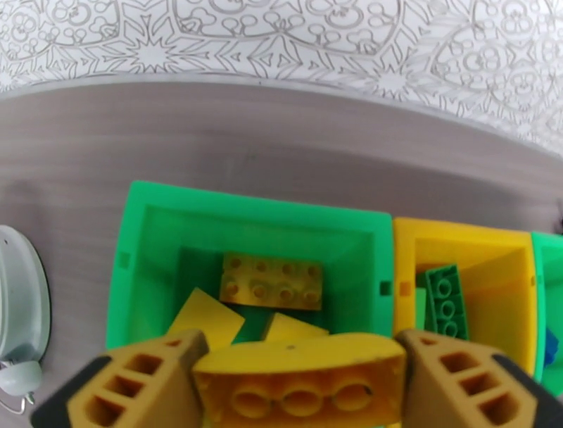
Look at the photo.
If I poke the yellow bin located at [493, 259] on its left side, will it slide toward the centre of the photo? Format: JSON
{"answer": "no"}

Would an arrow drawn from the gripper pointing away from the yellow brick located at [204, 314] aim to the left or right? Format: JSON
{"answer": "right"}

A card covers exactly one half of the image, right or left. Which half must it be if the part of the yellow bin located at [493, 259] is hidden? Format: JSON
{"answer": "right"}

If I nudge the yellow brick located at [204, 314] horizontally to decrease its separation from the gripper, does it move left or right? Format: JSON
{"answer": "right"}

